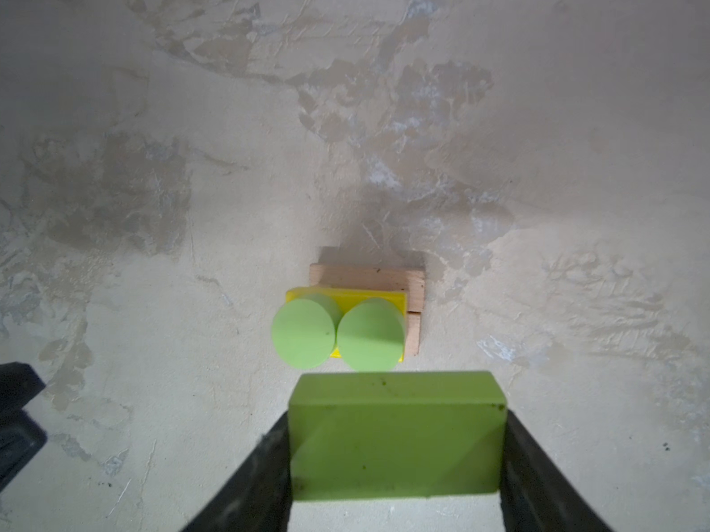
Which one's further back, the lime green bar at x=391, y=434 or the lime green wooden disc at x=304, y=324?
the lime green wooden disc

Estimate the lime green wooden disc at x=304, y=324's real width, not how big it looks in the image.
approx. 3.0 centimeters

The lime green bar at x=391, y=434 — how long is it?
approx. 5.9 centimeters

